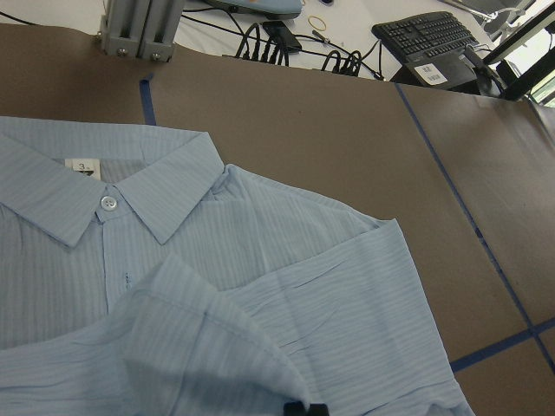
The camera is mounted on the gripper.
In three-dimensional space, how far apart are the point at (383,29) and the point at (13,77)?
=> About 82.1 centimetres.
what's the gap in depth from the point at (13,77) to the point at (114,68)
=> About 5.3 centimetres.
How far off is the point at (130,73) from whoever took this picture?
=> About 40.1 centimetres.
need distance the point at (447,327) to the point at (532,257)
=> About 23.3 centimetres.
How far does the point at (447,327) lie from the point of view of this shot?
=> About 41.7 centimetres.
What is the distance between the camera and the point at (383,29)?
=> About 93.8 centimetres.
